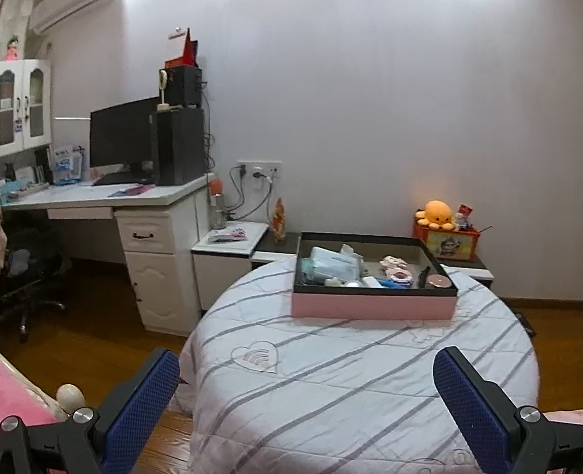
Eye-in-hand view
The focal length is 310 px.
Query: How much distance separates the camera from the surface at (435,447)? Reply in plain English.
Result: The depth is 9.7 inches.
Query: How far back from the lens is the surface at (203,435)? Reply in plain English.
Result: Around 12.9 inches.
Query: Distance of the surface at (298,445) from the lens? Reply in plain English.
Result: Somewhere near 10.5 inches.
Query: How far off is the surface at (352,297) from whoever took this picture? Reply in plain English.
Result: Close to 18.5 inches.
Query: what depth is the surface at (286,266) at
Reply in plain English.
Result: The surface at (286,266) sits about 25.7 inches away.
